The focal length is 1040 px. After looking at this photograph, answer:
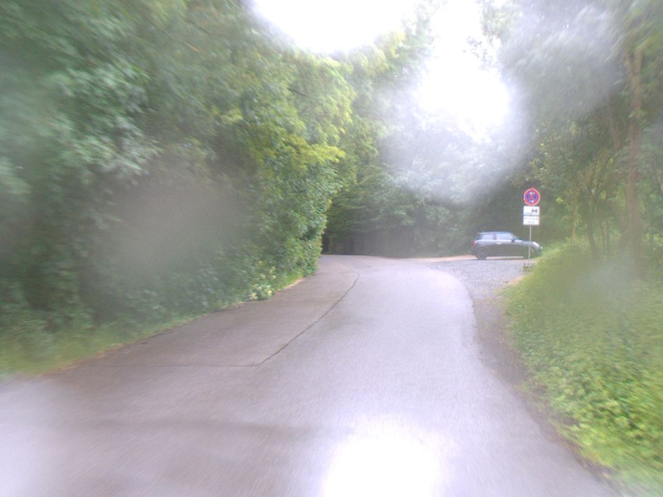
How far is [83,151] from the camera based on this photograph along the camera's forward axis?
1206 cm

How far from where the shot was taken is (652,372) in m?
10.3

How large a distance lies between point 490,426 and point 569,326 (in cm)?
672

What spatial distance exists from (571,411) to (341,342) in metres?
5.67

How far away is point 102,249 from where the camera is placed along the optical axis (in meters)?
16.3

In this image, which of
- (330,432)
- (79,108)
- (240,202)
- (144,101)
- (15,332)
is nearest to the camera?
(330,432)

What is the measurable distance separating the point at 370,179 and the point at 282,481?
221 ft

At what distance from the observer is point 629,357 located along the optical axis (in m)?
11.3

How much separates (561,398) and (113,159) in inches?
236

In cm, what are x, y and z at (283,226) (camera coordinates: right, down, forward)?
(-139, -60, 3051)

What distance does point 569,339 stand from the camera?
15.5 metres

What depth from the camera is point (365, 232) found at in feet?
261

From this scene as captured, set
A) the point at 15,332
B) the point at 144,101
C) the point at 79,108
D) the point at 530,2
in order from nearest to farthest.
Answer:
1. the point at 79,108
2. the point at 15,332
3. the point at 144,101
4. the point at 530,2

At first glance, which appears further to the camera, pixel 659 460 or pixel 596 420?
pixel 596 420

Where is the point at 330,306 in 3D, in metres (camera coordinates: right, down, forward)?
(-0.01, 1.26, 23.65)

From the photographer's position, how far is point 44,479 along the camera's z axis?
7.19m

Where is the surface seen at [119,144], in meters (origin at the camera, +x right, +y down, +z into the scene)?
(-2.87, -1.34, 14.30)

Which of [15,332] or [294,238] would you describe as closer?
[15,332]

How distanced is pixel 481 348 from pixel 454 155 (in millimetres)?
53317

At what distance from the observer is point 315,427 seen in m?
9.11

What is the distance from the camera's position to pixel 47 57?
40.9 feet

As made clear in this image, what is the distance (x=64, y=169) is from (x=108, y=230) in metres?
3.80

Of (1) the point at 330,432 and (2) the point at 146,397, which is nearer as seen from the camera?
(1) the point at 330,432
